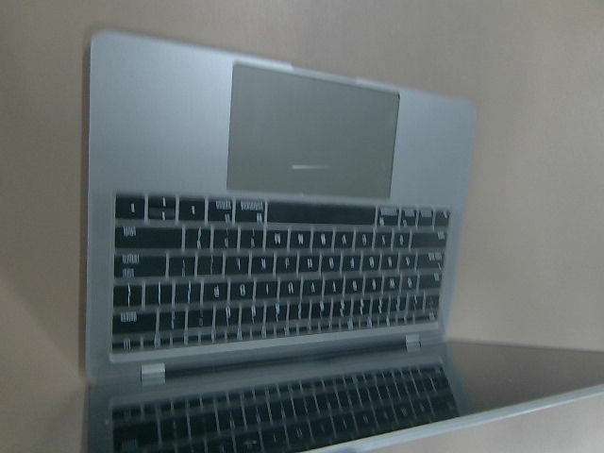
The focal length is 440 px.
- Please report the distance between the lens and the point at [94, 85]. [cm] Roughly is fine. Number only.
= 26
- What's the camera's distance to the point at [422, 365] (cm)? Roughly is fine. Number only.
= 36
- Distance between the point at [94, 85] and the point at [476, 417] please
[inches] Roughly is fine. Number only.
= 13
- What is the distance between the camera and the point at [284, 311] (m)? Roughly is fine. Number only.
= 0.33
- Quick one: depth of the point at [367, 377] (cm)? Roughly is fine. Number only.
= 33
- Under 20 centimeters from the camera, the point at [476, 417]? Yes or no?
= no
